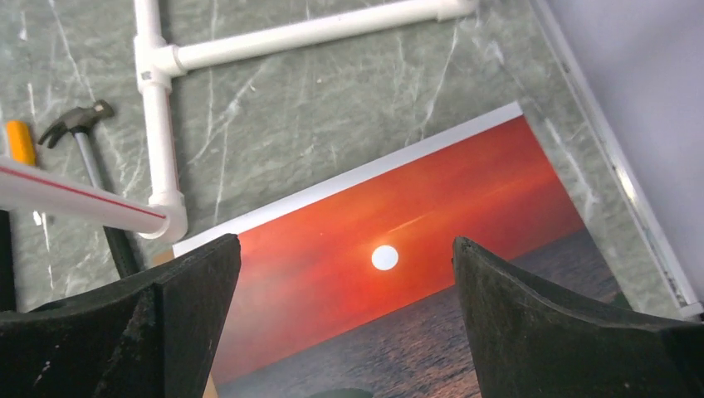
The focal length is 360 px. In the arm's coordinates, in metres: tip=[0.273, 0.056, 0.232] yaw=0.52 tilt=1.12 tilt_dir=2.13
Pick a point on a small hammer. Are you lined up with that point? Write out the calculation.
Small hammer: pixel (76, 122)
Spot straight below the gripper: (370, 269)
Gap right in the image ≈ -0.325 m
Gap up in the image ≈ 0.159 m
Image right, in the arm's axes = (cos(yaw), sin(yaw)) = (cos(0.52), sin(0.52)) = (0.868, 0.497)
Image up, in the arm's axes = (-sin(yaw), cos(yaw)) = (-0.497, 0.868)
Move = gap right × image right + gap up × image up = -0.325 × (0.868, 0.497) + 0.159 × (-0.497, 0.868) = (-0.361, -0.024) m
Goal = tip + move = (0.273, 0.056) + (-0.361, -0.024) = (-0.088, 0.032) m
Length of the move = √((-0.361)² + (-0.024)²) = 0.362 m
Lined up (within 0.02 m)? 0.362 ≥ 0.02, so no
